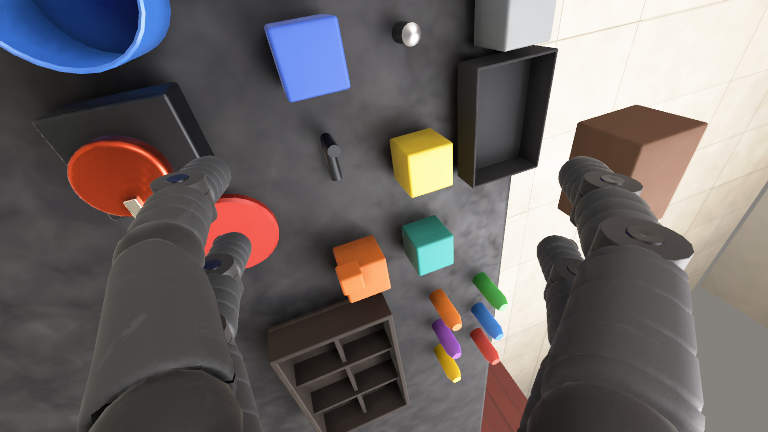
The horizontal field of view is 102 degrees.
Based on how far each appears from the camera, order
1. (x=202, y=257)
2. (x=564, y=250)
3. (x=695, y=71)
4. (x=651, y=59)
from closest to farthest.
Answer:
(x=202, y=257) → (x=564, y=250) → (x=651, y=59) → (x=695, y=71)

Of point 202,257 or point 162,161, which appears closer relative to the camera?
point 202,257

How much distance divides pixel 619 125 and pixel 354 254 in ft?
1.177

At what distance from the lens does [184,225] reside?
3.29 inches

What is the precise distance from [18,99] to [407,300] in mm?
457

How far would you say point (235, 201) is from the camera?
0.997 ft

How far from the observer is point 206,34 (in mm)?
238

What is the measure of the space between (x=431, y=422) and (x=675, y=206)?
277.2cm

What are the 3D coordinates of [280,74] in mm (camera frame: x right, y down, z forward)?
(-75, -102, 226)

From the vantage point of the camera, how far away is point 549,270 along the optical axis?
0.126 metres

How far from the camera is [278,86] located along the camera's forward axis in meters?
0.273

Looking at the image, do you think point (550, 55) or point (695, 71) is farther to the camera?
point (695, 71)

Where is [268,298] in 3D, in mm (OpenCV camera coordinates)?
(-146, 105, 397)

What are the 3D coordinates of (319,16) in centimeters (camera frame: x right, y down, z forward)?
(-4.7, -14.5, 22.7)

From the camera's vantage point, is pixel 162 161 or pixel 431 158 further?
pixel 431 158

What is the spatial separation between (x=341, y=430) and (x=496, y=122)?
21.68 inches

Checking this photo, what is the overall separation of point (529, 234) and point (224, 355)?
7.093 ft

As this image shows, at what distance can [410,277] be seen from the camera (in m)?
0.468

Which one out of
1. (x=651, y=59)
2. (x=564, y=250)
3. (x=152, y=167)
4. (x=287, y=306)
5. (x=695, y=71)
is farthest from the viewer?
(x=695, y=71)

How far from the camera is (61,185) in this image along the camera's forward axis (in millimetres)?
258

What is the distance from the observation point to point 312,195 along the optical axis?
34.0 centimetres

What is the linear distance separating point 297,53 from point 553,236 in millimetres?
202

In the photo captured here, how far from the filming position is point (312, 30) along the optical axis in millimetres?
217
